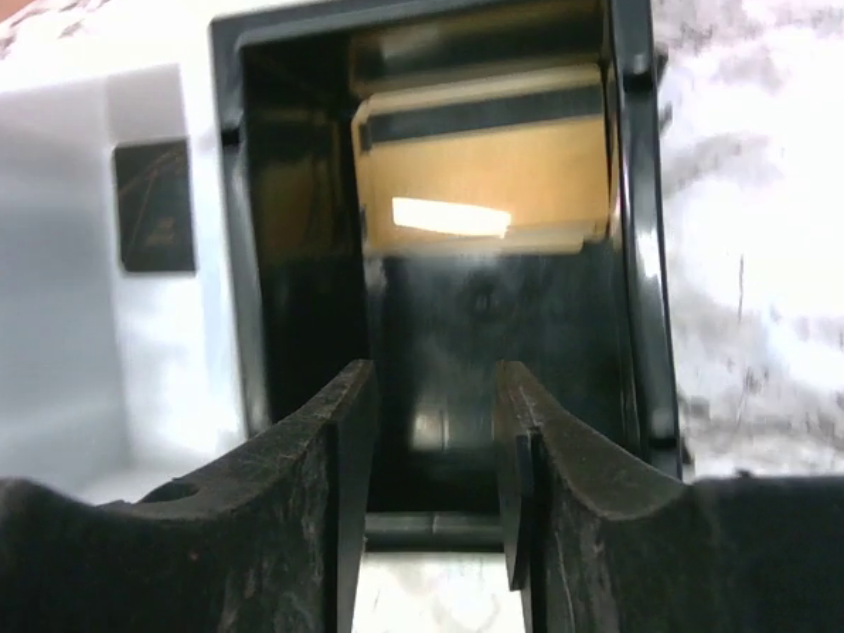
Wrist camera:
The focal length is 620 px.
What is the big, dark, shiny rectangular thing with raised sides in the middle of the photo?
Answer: It is an open black bin or tray.
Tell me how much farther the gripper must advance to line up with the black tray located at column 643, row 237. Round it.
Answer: Something like 0.03 m.
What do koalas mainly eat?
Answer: Eucalyptus leaves
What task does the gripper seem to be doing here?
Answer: Picking up or placing an item
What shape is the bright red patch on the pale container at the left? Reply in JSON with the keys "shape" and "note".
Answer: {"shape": "roughly square", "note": "The patch is black, not bright red."}
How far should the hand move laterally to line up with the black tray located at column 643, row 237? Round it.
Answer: Probably 0.05 m to the right.
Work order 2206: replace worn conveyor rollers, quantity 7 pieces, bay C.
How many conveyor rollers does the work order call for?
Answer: The work order calls for 7 pieces.
